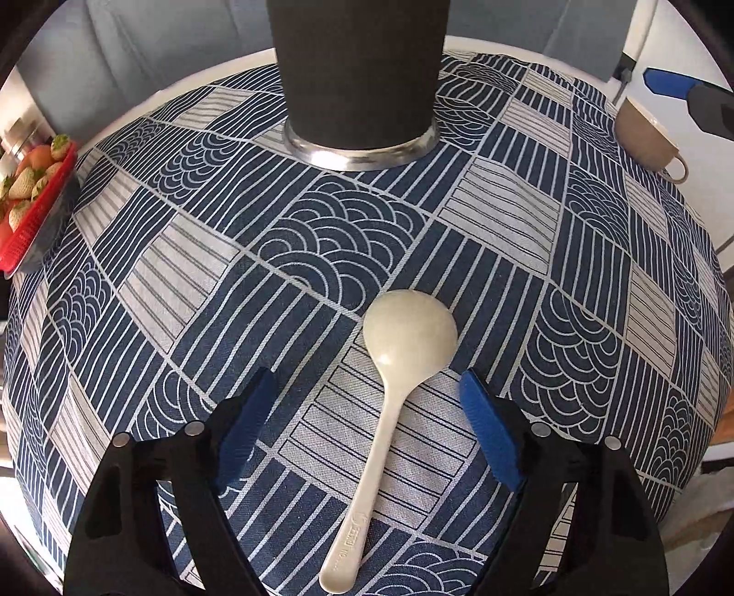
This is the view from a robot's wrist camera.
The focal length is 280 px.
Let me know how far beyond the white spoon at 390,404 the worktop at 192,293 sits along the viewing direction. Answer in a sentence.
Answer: The worktop at 192,293 is farther from the camera than the white spoon at 390,404 by 2.6 cm.
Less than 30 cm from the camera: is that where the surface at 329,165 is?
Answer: yep
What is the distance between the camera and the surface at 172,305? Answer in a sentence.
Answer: From the viewpoint of this photo, the surface at 172,305 is 13.3 cm away.
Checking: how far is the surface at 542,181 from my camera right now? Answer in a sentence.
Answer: Along the camera's viewing axis, the surface at 542,181 is 16.9 cm out.
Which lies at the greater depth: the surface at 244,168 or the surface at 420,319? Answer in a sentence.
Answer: In terms of distance to the camera, between the surface at 244,168 and the surface at 420,319 the larger belongs to the surface at 244,168.
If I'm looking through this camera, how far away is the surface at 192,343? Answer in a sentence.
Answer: The camera sees the surface at 192,343 at a depth of 12.4 cm.
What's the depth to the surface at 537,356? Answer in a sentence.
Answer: Relative to the camera, the surface at 537,356 sits at a depth of 12.3 cm.
